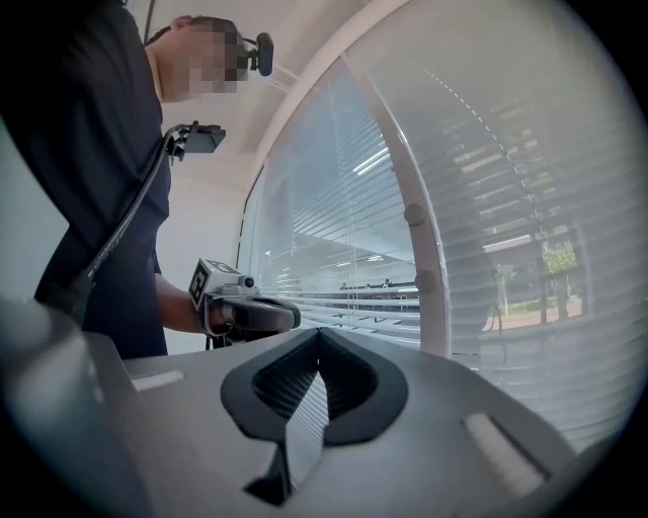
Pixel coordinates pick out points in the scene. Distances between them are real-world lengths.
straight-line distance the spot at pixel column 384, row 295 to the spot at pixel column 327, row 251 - 19.9cm
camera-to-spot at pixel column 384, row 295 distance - 26.0cm
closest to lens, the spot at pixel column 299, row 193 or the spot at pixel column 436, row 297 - the spot at pixel column 436, row 297
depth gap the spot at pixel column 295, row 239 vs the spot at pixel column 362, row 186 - 24.1cm
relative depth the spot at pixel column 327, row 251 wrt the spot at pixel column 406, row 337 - 20.4cm
